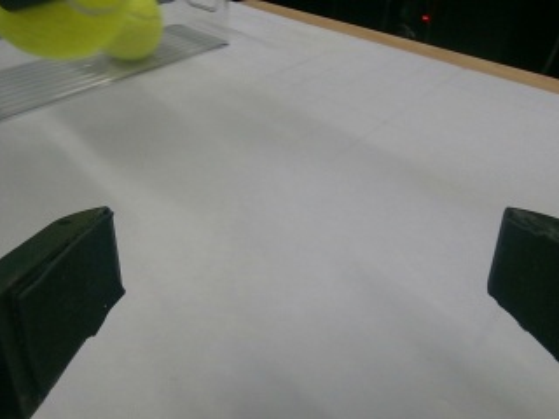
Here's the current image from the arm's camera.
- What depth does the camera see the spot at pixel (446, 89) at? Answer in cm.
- 33cm, roughly.
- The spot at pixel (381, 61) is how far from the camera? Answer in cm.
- 38cm from the camera.
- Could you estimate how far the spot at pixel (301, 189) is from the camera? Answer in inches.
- The depth is 9in.
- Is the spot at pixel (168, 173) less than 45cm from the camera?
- Yep.
